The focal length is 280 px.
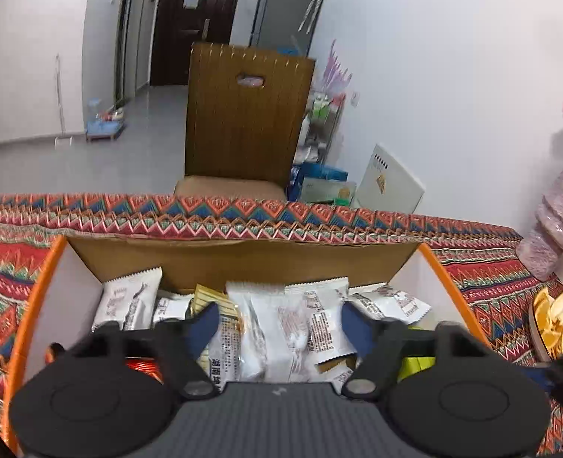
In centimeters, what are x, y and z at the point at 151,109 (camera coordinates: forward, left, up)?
(271.1, 147.8, 136.8)

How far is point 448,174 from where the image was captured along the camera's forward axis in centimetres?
83.6

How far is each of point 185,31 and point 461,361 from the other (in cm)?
454.4

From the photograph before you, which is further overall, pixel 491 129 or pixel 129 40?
pixel 129 40

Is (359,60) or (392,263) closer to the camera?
(392,263)

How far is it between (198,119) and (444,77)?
35.42 inches

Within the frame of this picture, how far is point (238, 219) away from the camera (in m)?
0.338

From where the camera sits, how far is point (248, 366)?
0.556 feet

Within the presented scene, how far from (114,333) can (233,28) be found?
4.480 meters

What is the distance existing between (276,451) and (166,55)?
180.47 inches

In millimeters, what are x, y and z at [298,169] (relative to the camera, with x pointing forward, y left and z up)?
(1690, -104, 369)

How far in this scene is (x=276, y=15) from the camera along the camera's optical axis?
6.566ft

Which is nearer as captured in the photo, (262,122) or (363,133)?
(262,122)

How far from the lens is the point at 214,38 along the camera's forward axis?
11.024ft

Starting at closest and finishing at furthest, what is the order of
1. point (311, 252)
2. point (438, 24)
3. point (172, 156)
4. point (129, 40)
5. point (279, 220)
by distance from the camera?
1. point (311, 252)
2. point (279, 220)
3. point (438, 24)
4. point (172, 156)
5. point (129, 40)

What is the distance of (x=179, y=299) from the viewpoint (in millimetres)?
195

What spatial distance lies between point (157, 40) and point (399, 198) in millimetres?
4119

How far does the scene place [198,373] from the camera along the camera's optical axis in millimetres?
64

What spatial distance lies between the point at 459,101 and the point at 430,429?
1049mm

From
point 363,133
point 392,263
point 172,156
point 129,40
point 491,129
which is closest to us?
point 392,263

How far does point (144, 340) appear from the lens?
8.0cm

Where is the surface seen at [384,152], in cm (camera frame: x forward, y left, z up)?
(120.5, -47.9, 35.8)

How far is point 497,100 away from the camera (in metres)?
0.589
